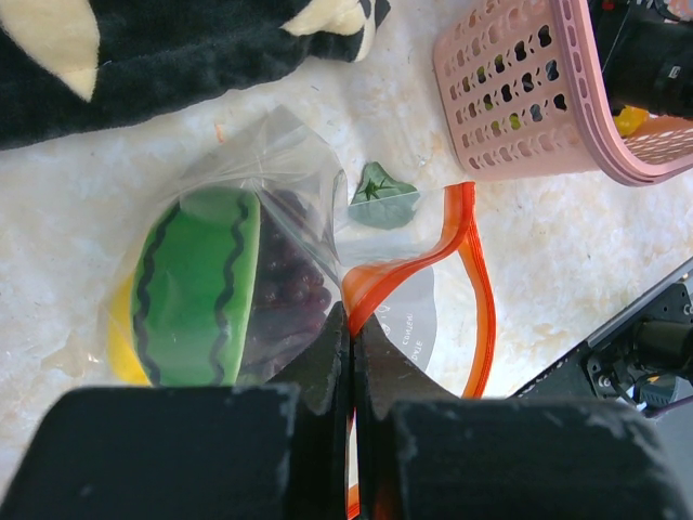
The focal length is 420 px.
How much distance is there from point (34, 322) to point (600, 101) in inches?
15.43

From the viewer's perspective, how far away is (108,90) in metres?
0.236

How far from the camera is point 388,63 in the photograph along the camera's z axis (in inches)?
15.25

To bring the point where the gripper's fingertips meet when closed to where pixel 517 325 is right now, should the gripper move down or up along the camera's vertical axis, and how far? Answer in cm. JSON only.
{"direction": "down", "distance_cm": 5.0}

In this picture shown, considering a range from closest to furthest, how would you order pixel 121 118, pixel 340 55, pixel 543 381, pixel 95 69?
pixel 95 69
pixel 121 118
pixel 340 55
pixel 543 381

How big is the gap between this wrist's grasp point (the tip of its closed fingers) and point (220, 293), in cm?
11.4

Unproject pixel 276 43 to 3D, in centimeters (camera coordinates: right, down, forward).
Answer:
(-4.9, -14.1, 27.4)

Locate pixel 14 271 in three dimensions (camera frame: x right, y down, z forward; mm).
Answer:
(-229, 7, 284)

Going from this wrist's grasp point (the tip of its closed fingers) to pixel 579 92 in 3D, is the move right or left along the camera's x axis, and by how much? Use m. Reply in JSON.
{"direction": "right", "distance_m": 0.134}

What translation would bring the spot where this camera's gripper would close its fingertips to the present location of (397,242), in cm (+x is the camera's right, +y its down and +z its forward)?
(4.0, -3.6, 23.4)

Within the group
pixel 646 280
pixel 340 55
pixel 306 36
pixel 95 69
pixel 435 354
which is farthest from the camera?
pixel 646 280

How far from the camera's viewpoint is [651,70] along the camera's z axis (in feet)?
0.944

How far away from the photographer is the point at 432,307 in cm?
41.2

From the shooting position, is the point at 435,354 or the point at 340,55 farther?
the point at 435,354

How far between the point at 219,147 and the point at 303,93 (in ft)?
0.283

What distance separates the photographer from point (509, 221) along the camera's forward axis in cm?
44.5

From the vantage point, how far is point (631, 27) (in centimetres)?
29.5

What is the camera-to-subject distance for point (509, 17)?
30.1 centimetres

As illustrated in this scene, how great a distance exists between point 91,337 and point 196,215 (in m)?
0.135

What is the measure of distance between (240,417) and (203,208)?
243 mm

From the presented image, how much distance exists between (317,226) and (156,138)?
140 mm

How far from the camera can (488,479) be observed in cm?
3.0

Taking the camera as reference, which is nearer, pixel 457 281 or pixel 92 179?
pixel 92 179

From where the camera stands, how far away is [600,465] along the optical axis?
3.0 centimetres

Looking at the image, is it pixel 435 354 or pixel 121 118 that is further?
pixel 435 354

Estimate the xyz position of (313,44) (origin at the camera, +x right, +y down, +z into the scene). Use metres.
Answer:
(-0.028, -0.154, 0.301)

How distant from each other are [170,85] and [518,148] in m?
0.254
